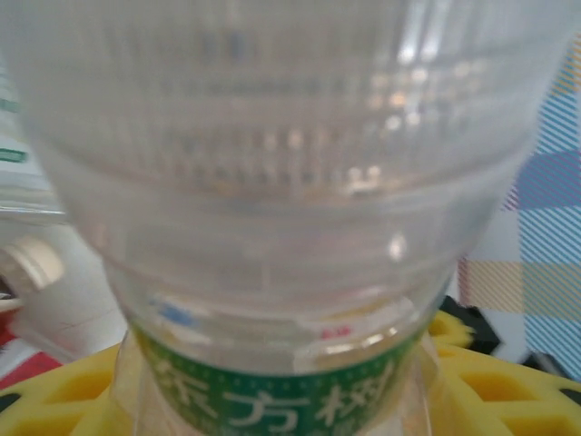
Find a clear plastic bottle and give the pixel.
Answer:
[272,182]

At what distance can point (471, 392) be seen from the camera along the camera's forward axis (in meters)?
0.06

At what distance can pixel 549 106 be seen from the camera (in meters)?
0.56

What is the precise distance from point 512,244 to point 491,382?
638 millimetres

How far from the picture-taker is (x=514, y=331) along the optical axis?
1.981 feet

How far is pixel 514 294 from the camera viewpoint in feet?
1.98

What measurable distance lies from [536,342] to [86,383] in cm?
70.2

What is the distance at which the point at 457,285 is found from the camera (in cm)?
61.7

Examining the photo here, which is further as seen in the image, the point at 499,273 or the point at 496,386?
the point at 499,273

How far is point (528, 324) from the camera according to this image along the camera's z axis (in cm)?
58.7

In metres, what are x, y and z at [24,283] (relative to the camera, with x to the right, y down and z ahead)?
(-0.147, 0.036, 0.199)

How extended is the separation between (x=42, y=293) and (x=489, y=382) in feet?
0.84

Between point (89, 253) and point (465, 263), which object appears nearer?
point (89, 253)

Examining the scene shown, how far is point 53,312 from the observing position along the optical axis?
0.23 metres

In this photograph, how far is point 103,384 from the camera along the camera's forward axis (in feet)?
0.23

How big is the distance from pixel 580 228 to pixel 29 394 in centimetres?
68.5

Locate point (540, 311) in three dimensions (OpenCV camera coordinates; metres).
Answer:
(0.416, 0.150, 0.574)

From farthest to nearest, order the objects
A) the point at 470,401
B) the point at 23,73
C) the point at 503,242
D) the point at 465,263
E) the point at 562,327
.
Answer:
the point at 465,263, the point at 503,242, the point at 562,327, the point at 23,73, the point at 470,401
